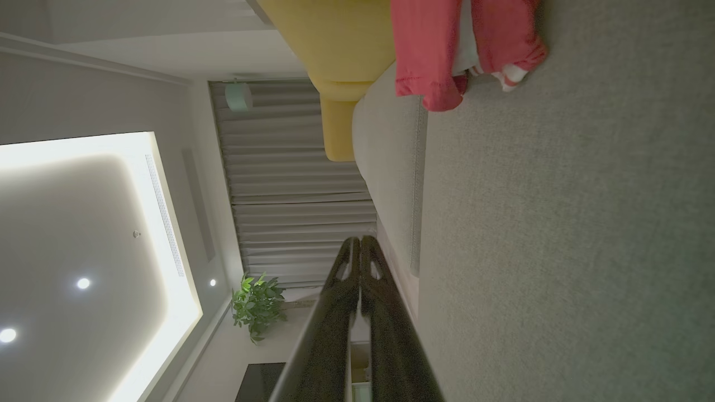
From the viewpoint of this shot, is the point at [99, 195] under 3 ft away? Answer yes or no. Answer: no
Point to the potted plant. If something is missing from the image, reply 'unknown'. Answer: [257, 304]
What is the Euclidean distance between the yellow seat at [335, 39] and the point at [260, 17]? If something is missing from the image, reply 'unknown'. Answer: 3.5 ft
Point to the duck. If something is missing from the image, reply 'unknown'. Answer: unknown
